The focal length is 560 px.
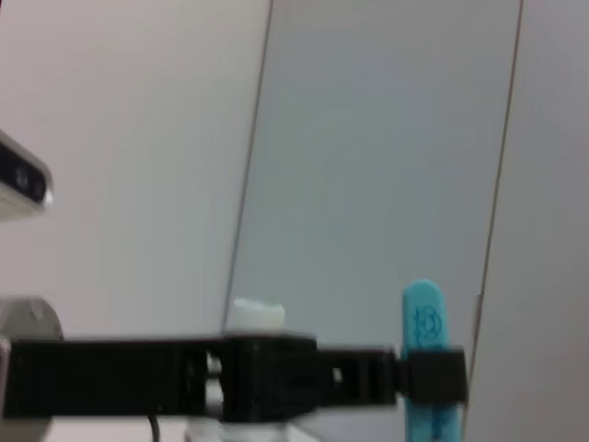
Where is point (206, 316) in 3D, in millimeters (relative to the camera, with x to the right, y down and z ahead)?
(-136, 136, 807)

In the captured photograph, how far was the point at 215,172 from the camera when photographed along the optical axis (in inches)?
31.70

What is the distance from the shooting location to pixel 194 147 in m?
0.79

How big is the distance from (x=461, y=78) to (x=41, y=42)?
19.37 inches

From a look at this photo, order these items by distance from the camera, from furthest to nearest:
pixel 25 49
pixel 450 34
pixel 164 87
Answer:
1. pixel 164 87
2. pixel 25 49
3. pixel 450 34

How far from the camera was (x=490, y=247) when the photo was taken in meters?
0.52

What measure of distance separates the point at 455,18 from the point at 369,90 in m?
0.12

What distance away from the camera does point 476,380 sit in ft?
1.67

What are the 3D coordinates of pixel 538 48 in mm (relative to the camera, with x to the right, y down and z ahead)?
(217, -158, 513)

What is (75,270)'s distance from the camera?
71.1 cm

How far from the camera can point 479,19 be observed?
1.850 feet

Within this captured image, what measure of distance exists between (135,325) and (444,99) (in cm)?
48.9

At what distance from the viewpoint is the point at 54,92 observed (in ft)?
2.26

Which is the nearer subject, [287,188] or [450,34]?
[450,34]

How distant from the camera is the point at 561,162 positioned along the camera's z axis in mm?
482

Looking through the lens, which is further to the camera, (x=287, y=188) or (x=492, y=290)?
(x=287, y=188)

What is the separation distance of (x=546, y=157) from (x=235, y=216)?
45.9 centimetres
